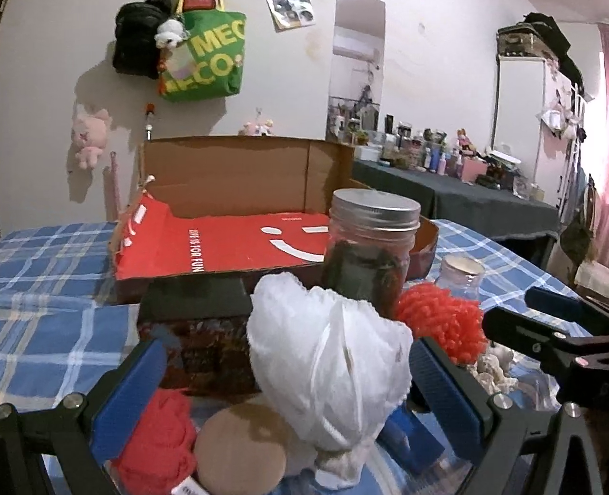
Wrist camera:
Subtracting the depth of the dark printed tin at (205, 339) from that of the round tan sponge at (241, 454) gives -4.5 cm.
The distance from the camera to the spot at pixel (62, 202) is 102.9 cm.
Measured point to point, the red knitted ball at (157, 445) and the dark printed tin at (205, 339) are 6.7 cm apart.
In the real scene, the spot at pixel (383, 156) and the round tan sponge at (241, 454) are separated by 143.9 cm, point to point.
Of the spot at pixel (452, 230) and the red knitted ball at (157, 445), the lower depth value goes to the red knitted ball at (157, 445).
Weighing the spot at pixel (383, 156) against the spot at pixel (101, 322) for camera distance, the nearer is the spot at pixel (101, 322).
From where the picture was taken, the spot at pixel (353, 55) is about 123.5 cm away.
